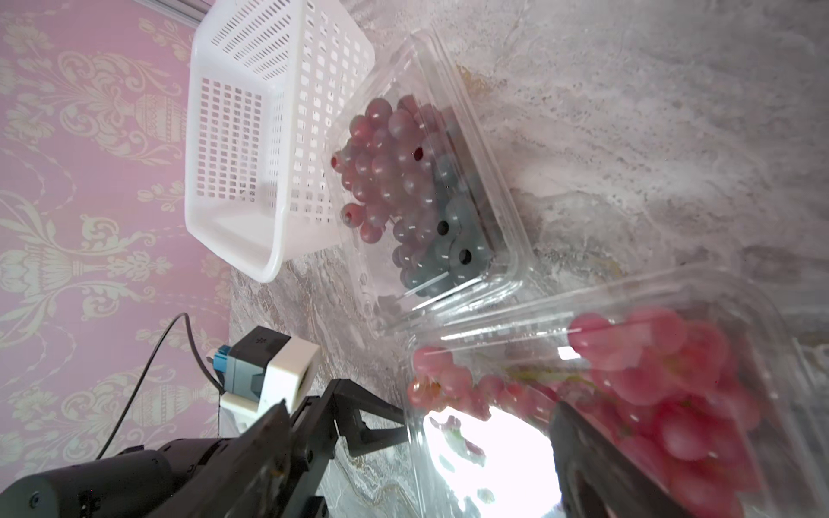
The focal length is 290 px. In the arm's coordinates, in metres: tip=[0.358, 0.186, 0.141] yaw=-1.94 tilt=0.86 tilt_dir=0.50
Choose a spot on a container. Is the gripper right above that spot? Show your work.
Container: pixel (421, 216)
Where the gripper would land: (548, 344)
Offset right in the picture ≈ -0.052 m
Offset up in the picture ≈ 0.076 m
Picture right, in the arm's axes = (cos(yaw), sin(yaw)) = (cos(-1.94), sin(-1.94)) = (-0.361, -0.933)
Picture up, in the arm's axes = (-sin(yaw), cos(yaw)) = (0.933, -0.361)
Move = offset right × picture right + offset up × picture up = -0.052 × (-0.361, -0.933) + 0.076 × (0.933, -0.361) = (0.090, 0.021) m
New position = tip + move = (0.358, 0.186) + (0.090, 0.021) = (0.448, 0.207) m
Length of the move = √(0.090² + 0.021²) = 0.092 m
Lined up (within 0.02 m)? 0.092 ≥ 0.02, so no
